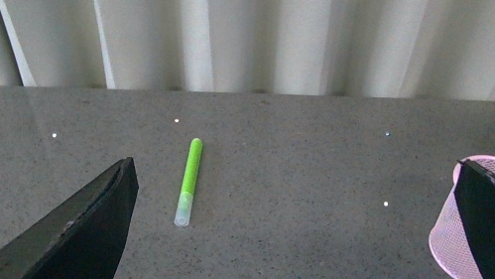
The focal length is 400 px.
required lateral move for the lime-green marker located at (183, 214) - Left.
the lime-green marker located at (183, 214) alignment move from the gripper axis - Left 89 millimeters, then down 265 millimeters.
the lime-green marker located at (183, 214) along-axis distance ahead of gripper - 232 millimeters.
